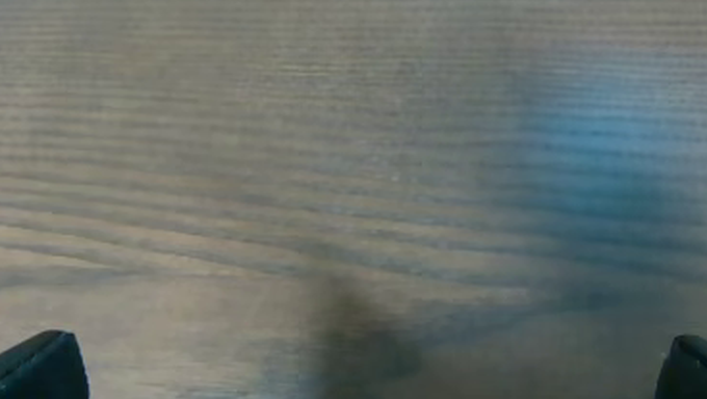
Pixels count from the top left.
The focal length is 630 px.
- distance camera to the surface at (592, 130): 20.4 centimeters
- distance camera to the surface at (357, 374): 18.4 centimeters
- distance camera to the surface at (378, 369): 18.4 centimeters
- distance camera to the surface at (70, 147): 23.6 centimeters
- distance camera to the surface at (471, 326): 18.5 centimeters
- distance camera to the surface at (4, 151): 24.0 centimeters
